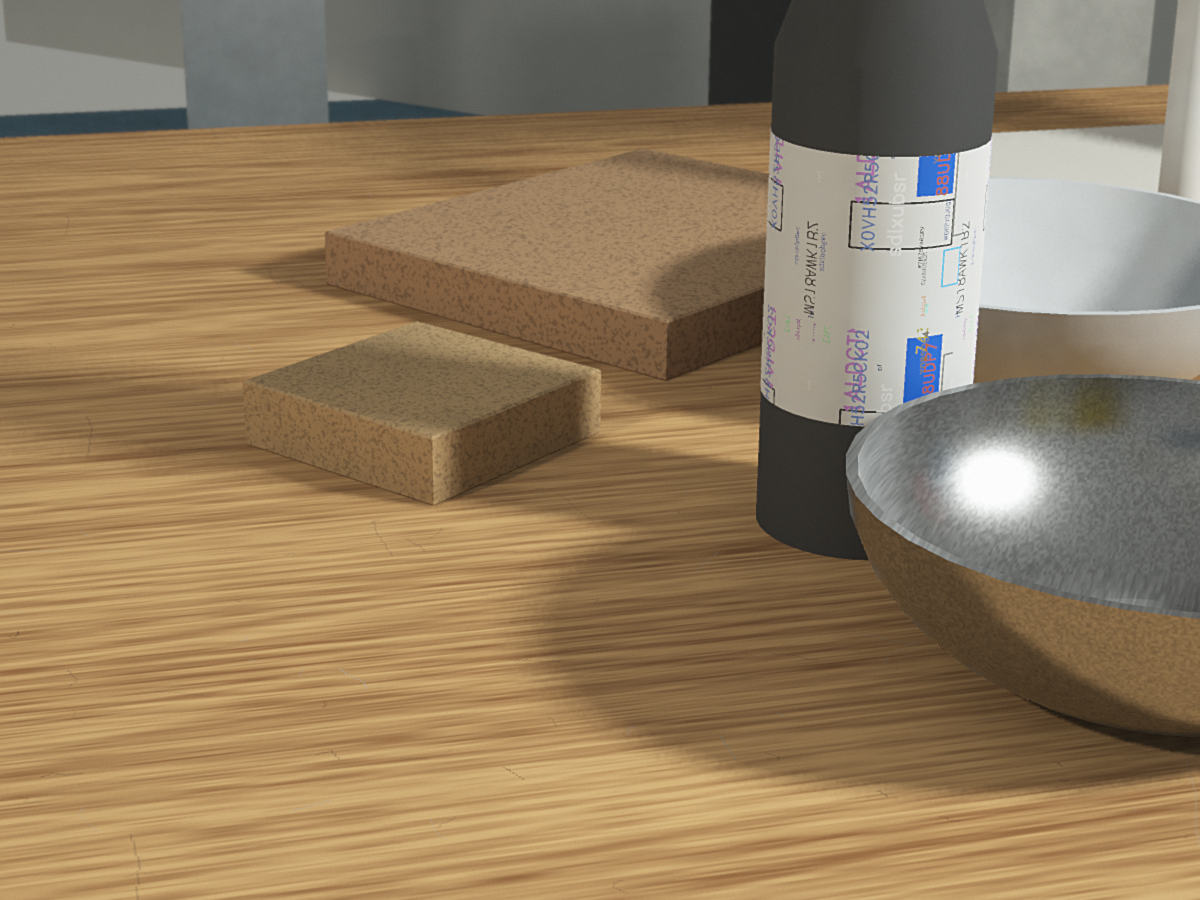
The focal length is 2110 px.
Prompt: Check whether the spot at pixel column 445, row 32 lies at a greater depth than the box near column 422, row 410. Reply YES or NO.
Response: YES

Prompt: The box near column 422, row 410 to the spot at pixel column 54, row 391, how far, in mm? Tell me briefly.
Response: Estimated: 153 millimeters.

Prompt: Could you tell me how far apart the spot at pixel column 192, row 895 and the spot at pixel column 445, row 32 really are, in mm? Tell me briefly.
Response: I'd say 4610 millimeters.

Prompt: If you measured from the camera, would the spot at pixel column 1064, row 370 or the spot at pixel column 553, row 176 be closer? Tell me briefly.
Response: The spot at pixel column 1064, row 370 is the nearer one.

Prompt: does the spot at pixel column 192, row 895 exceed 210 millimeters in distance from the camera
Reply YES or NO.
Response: YES

